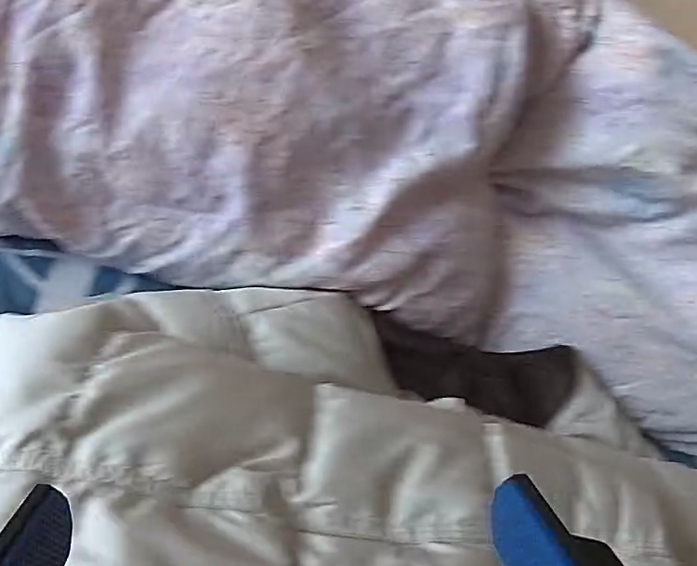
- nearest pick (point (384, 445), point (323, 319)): Point (384, 445)
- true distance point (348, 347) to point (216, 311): 8.0 cm
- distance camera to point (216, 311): 31.9 cm
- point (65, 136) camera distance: 29.3 cm
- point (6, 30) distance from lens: 26.9 cm
